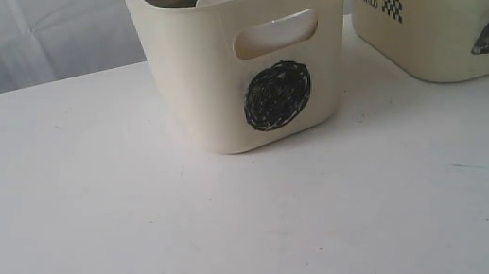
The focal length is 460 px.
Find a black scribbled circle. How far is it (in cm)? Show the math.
Position in the image: (278, 92)
Edges: (245, 113), (309, 79)
Size in pixels = √((309 − 245)² + (113 − 79)²) = 72 px
Real size ≈ 6.8 cm
Distance from the camera = focal length × real size / size in pixels = 460 × 6.8 / 72 = 43.4 cm
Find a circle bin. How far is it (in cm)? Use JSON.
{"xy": [245, 87], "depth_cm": 41.2}
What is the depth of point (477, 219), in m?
0.345
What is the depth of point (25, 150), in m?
0.553
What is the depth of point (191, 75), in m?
0.401
